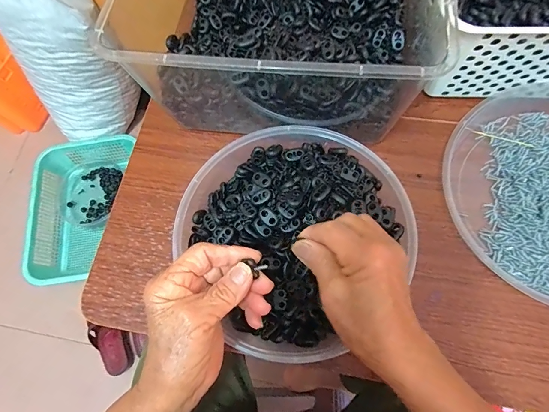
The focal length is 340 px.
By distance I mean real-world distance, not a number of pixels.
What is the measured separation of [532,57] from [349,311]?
318 mm

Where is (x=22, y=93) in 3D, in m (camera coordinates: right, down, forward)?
(-0.791, -0.353, 1.049)

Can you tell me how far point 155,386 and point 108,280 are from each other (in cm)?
17.8

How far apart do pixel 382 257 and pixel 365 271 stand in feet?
0.047

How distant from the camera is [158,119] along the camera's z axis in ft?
1.389

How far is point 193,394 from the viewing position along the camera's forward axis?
238 mm

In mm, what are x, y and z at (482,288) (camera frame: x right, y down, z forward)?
(208, 83, 335)

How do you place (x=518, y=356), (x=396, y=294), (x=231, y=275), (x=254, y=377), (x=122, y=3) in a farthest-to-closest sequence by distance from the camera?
1. (x=254, y=377)
2. (x=122, y=3)
3. (x=518, y=356)
4. (x=231, y=275)
5. (x=396, y=294)

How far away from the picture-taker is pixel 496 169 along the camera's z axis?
0.369 m

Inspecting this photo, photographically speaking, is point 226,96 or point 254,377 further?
point 254,377

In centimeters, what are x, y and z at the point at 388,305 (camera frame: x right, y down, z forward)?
(7.3, 6.4, 21.5)

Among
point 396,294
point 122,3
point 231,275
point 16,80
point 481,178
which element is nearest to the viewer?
point 396,294

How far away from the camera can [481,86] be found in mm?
380

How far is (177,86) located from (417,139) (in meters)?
0.281

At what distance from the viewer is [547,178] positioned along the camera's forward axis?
0.341 m

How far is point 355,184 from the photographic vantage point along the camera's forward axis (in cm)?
33.0

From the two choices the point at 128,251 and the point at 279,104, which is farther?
the point at 128,251

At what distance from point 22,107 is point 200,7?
0.963 meters

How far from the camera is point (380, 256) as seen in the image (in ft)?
0.711

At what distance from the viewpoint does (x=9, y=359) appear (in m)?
1.034

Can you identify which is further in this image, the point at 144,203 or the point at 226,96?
the point at 144,203

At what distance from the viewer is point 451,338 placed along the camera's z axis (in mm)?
321

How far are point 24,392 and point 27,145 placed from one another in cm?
79.1
